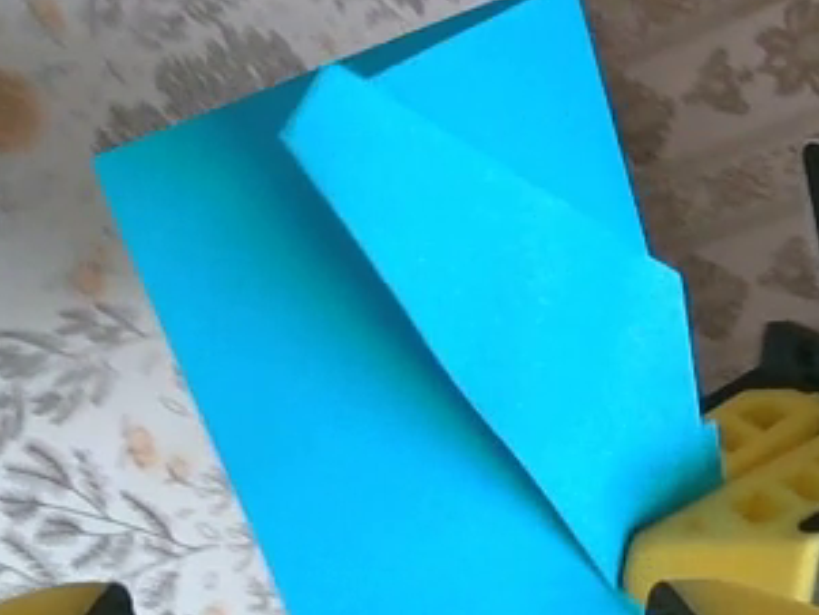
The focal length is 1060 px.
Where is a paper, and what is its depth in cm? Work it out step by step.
Pixel: (444, 472)
Endpoints: (232, 480), (685, 310)
Apparent span = sqrt((685 - 232)^2 + (480 - 310)^2) = 484 px
Real span: about 9.4 cm
Depth = focal length * real span / apparent span = 1060 * 9.4 / 484 = 20.6 cm
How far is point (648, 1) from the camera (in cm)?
75.0
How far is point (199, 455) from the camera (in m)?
0.40
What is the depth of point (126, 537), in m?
0.36
